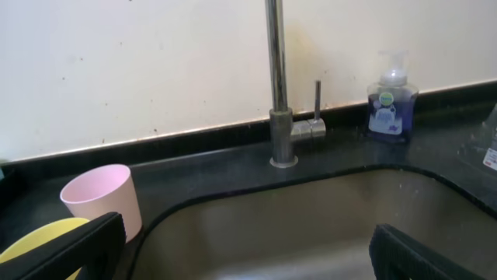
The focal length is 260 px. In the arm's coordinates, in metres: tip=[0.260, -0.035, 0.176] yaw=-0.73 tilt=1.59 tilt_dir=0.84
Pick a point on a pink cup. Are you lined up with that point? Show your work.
Pink cup: at (102, 197)
Spot straight below the gripper: below the image
Error right in the image ~ -0.180 m
Error up in the image ~ 0.146 m
Image right, in the arm's axes = (cos(yaw), sin(yaw)) = (cos(-0.73), sin(-0.73)) = (0.745, -0.667)
Image up, in the arm's axes = (-sin(yaw), cos(yaw)) = (0.667, 0.745)
Move = error right * image right + error up * image up = -0.180 * (0.745, -0.667) + 0.146 * (0.667, 0.745) = (-0.037, 0.229) m
Target = tip + move = (0.260, -0.035) + (-0.037, 0.229) = (0.223, 0.194) m
Distance to move = sqrt((-0.037)**2 + 0.229**2) = 0.232 m
Lined up (within 0.02 m)? 0.232 >= 0.02, so no
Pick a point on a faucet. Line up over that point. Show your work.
Faucet: at (276, 86)
Spot straight below the gripper: below the image
Error right in the image ~ 0.034 m
Error up in the image ~ 0.320 m
Image right, in the arm's axes = (cos(yaw), sin(yaw)) = (cos(-0.73), sin(-0.73)) = (0.745, -0.667)
Image up, in the arm's axes = (-sin(yaw), cos(yaw)) = (0.667, 0.745)
Move = error right * image right + error up * image up = 0.034 * (0.745, -0.667) + 0.320 * (0.667, 0.745) = (0.239, 0.216) m
Target = tip + move = (0.260, -0.035) + (0.239, 0.216) = (0.499, 0.181) m
Distance to move = sqrt(0.239**2 + 0.216**2) = 0.322 m
Lined up before moving (within 0.02 m)? 0.322 >= 0.02, so no
